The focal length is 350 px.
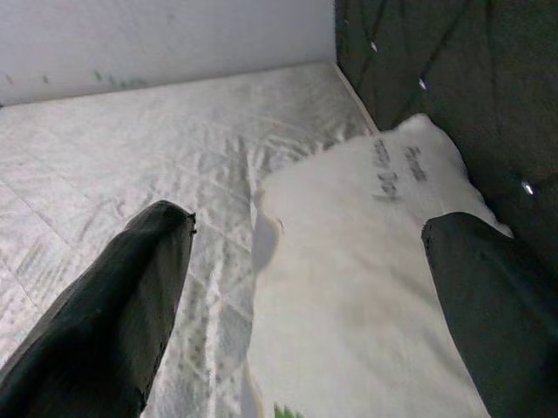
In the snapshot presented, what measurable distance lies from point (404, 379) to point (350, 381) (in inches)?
1.60

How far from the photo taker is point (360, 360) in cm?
28.4

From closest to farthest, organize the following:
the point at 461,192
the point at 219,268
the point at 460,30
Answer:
1. the point at 461,192
2. the point at 460,30
3. the point at 219,268

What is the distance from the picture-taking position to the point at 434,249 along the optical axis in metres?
0.10

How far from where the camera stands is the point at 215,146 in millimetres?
878

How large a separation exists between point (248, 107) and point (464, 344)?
99.5cm

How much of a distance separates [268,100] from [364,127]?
321 mm

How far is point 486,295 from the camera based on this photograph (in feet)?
0.25

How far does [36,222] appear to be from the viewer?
2.389ft

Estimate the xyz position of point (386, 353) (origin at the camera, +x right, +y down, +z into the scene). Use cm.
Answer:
(8.3, 11.5, 27.8)

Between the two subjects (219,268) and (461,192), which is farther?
(219,268)

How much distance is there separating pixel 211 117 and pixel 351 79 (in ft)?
1.37

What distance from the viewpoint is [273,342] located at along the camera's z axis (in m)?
0.34

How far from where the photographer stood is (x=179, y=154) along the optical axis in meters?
0.87

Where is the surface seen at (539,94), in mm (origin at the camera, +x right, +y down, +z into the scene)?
(250, -108, 344)

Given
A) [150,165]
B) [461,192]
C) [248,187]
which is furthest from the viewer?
[150,165]

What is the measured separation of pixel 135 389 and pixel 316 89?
1.07 meters

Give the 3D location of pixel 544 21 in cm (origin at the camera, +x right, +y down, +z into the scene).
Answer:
(24.2, -16.9, 32.8)

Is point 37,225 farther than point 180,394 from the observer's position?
Yes

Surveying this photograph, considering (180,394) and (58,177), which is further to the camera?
(58,177)

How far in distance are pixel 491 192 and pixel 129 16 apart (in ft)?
3.84

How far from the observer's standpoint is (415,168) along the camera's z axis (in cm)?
43.7

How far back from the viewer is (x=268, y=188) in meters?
0.55
